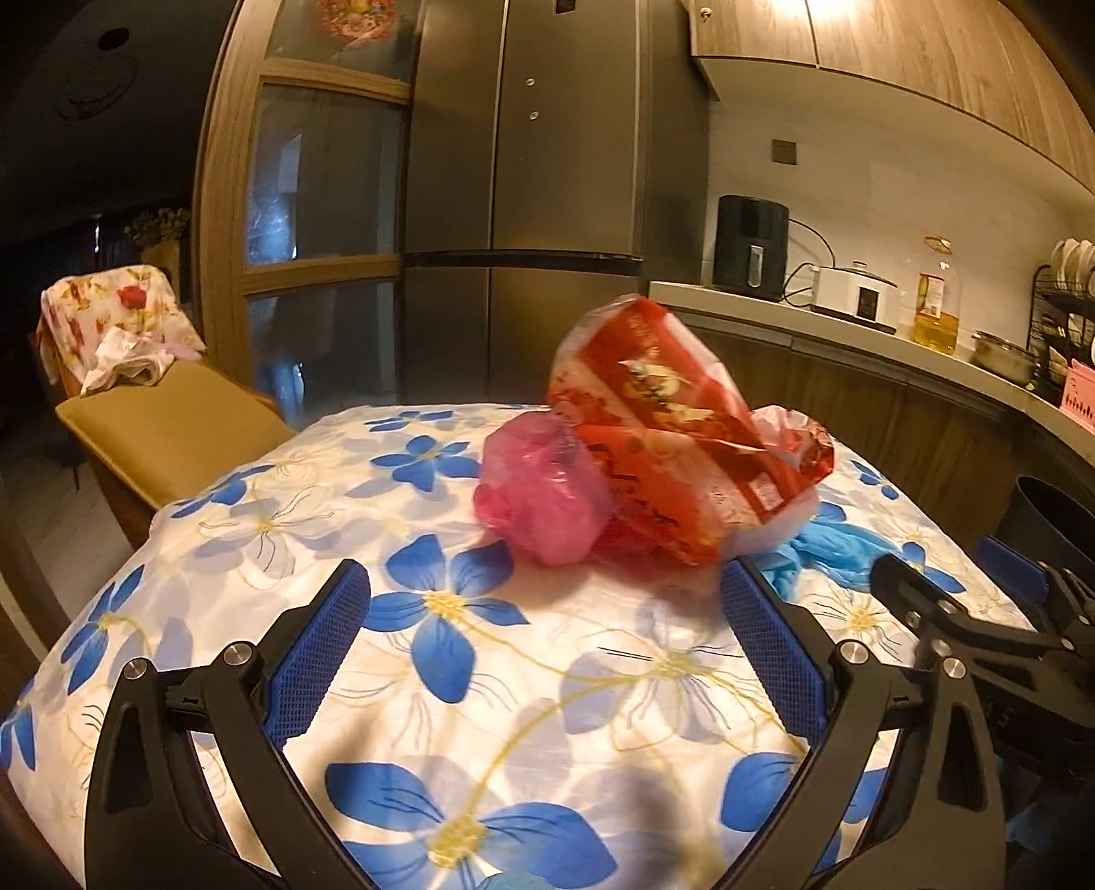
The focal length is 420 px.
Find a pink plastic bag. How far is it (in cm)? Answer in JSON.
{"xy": [541, 496], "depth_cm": 18.1}
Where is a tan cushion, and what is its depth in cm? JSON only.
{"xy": [180, 443], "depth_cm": 48.0}
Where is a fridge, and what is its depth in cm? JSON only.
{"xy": [556, 146], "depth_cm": 76.1}
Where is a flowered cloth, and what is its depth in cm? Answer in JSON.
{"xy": [580, 724], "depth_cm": 14.7}
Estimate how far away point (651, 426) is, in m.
0.20
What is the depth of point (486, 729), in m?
0.14
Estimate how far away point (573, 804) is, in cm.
11.1
